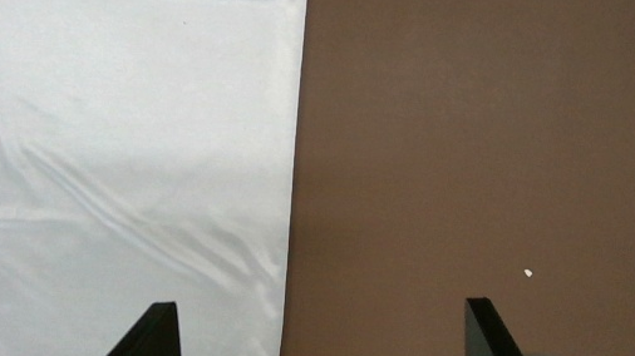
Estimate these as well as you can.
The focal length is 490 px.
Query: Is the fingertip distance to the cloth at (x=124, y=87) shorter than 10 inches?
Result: No.
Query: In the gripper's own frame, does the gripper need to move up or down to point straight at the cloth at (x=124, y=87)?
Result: Up.
